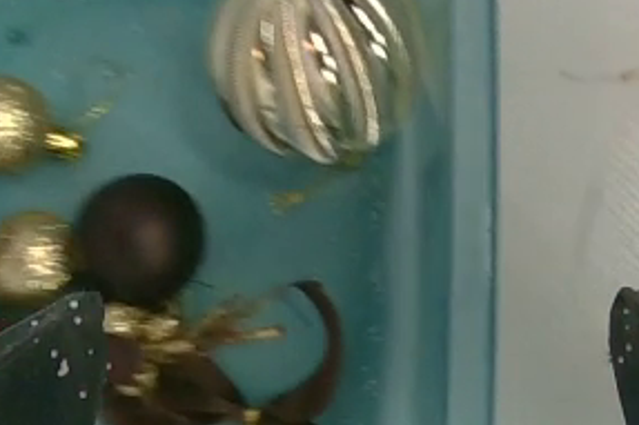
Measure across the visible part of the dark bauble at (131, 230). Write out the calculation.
Real span ≈ 4.4 cm
Endpoints: (95, 194), (184, 283)
Span in pixels = √((184 − 95)² + (283 − 194)²) = 126 px
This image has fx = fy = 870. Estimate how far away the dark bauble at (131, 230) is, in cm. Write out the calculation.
Distance from the camera = focal length × real span / span in pixels = 870 × 4.4 / 126 = 30.4 cm
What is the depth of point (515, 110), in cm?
34.0
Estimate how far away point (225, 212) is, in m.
0.338
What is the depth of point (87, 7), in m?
0.355
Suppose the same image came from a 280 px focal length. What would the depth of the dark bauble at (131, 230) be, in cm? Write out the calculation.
Distance from the camera = focal length × real span / span in pixels = 280 × 4.4 / 126 = 9.8 cm
